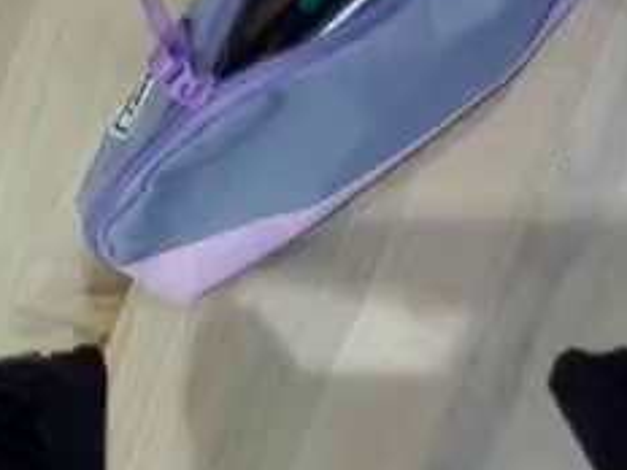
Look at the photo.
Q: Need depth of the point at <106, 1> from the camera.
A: From the look of it, the point at <106, 1> is 0.427 m from the camera.
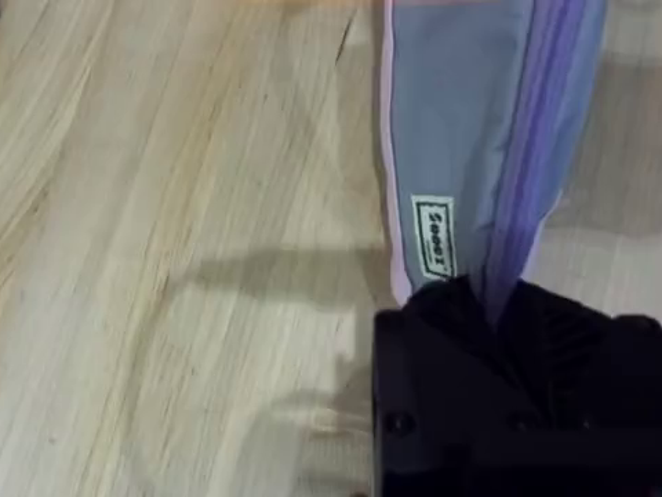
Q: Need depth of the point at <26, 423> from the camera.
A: From the look of it, the point at <26, 423> is 0.282 m from the camera.
